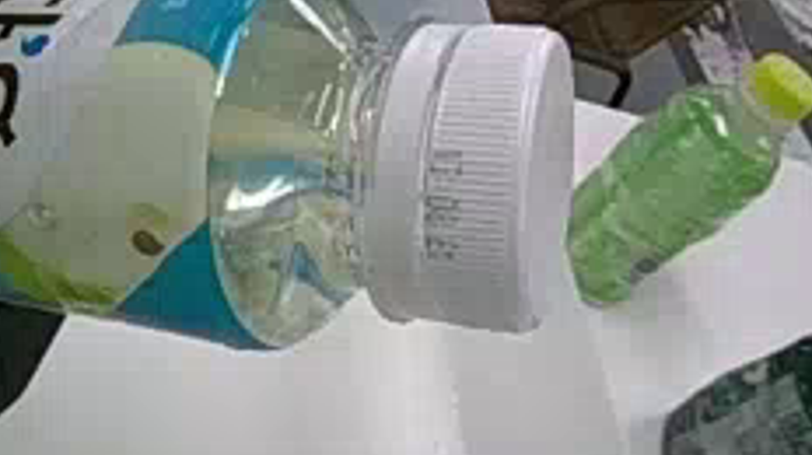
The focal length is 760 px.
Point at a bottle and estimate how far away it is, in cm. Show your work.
Pixel: (691, 166)
Opposite edges: (646, 119), (724, 222)
Apparent size = √((724 - 646)² + (222 - 119)²) = 129 px
Actual size ≈ 5.8 cm
Depth = focal length · actual size / apparent size = 760 · 5.8 / 129 = 34.2 cm
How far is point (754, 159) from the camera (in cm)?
32.4
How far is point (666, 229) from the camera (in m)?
0.353
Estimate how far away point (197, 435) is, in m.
0.266
